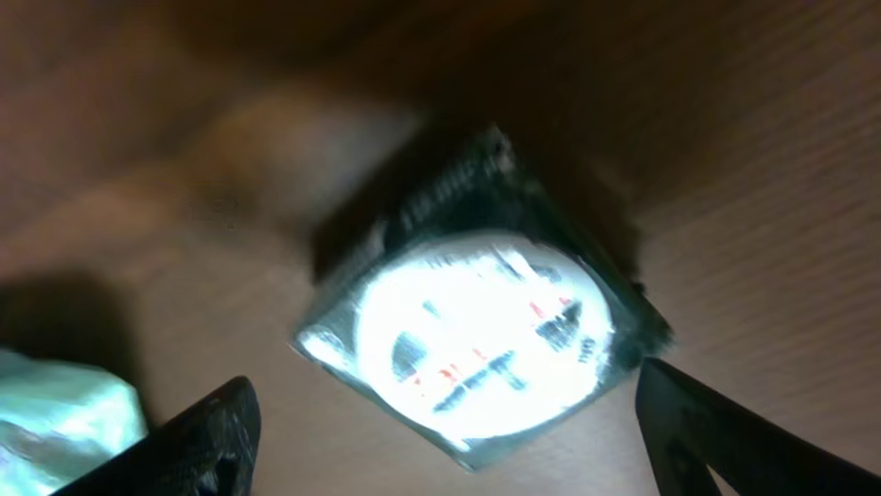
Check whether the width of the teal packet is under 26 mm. nope
